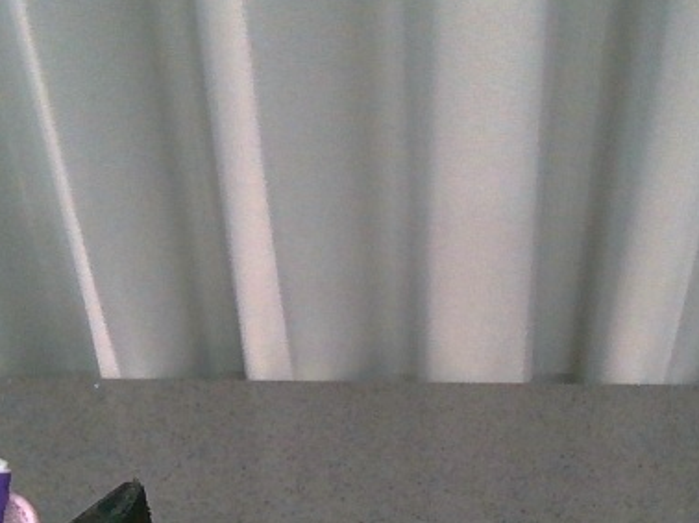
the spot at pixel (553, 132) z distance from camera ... 22.2 inches
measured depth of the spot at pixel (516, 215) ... 22.8 inches
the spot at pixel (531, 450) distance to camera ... 21.5 inches
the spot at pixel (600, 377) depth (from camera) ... 25.9 inches
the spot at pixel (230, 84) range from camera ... 21.5 inches
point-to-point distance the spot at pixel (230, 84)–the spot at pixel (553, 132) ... 9.5 inches
